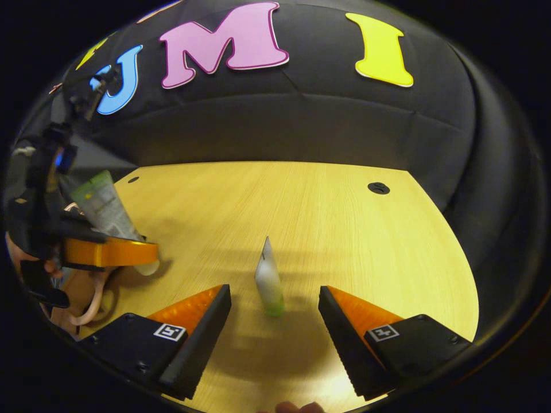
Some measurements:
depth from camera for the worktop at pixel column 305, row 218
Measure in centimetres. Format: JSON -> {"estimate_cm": 32.4}
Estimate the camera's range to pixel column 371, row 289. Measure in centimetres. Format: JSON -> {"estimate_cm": 18.9}
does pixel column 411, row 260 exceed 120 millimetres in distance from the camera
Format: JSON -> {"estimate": true}
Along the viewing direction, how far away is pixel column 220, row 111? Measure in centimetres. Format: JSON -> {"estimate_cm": 42.8}
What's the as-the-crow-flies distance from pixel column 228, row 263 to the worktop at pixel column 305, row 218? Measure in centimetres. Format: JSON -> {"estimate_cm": 16.0}
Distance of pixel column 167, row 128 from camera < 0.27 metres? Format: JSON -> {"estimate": false}
